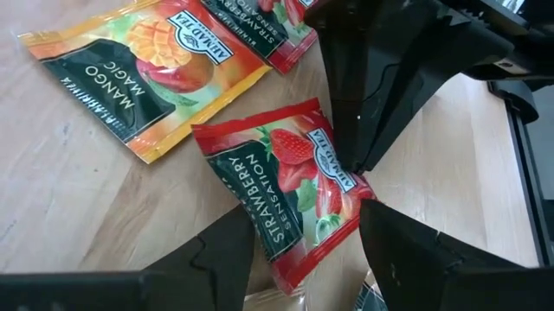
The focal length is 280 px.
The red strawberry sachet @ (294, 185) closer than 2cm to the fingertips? Yep.
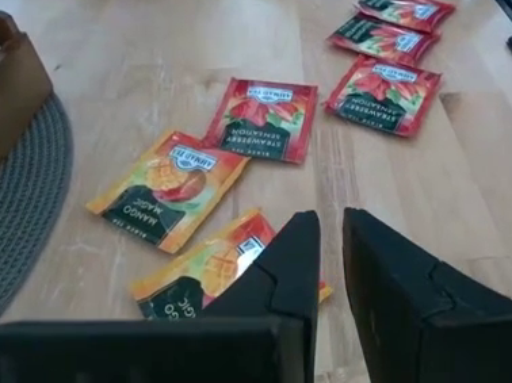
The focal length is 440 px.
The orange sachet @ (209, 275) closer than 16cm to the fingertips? Yep.
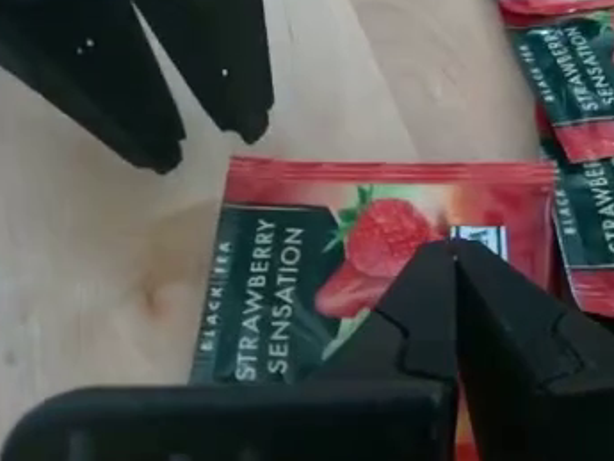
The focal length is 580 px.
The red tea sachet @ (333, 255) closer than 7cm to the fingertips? Yep.
